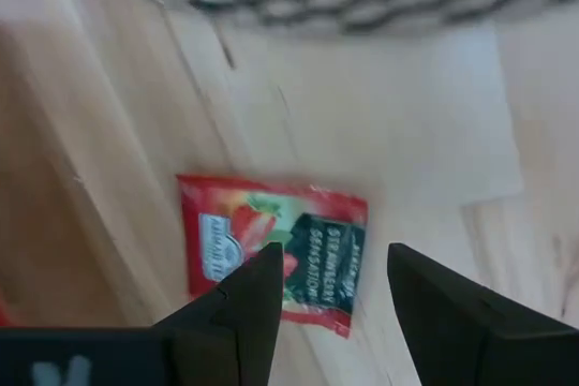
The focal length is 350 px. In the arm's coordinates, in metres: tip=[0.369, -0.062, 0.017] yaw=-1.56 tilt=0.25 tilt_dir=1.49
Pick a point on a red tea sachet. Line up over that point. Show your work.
Red tea sachet: at (321, 257)
Spot straight below the gripper: (347, 230)
Gap right in the image ≈ -0.010 m
Gap up in the image ≈ -0.013 m
Image right, in the arm's axes = (cos(yaw), sin(yaw)) = (cos(-1.56), sin(-1.56)) = (0.011, -1.000)
Image up, in the arm's axes = (-sin(yaw), cos(yaw)) = (1.000, 0.011)
Move = gap right × image right + gap up × image up = -0.010 × (0.011, -1.000) + (-0.013) × (1.000, 0.011) = (-0.013, 0.010) m
New position = tip + move = (0.369, -0.062) + (-0.013, 0.010) = (0.356, -0.052) m
Distance to move = √((-0.013)² + 0.010²) = 0.016 m
Lined up before the move (within 0.02 m)? 0.016 < 0.02, so yes
